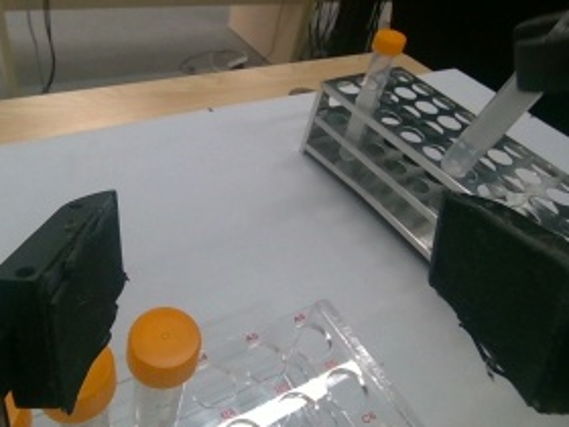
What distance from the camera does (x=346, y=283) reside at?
31.6 cm

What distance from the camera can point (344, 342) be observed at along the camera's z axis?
19.5 cm

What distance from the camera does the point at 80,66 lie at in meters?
1.778

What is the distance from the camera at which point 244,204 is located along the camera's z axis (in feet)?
1.146

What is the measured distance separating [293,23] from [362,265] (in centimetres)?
170.1

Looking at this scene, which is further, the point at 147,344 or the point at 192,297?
the point at 192,297

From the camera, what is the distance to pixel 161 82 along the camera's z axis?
1.626 feet

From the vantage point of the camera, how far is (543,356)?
0.248 feet

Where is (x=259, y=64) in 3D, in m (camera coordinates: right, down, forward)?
(-0.124, -0.708, 2.086)

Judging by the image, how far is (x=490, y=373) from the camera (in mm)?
291

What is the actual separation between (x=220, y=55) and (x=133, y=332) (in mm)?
2160

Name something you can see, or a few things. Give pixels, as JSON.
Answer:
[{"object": "clear rack", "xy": [513, 186]}, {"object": "low clear tray", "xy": [309, 395]}]

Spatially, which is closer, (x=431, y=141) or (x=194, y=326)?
(x=194, y=326)

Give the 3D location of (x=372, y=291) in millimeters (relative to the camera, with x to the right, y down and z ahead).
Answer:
(60, 55, 317)

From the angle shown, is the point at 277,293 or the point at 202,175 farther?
the point at 202,175

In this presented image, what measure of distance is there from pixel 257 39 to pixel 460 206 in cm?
220.6

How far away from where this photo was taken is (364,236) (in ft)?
1.163

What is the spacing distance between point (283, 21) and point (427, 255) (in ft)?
5.757
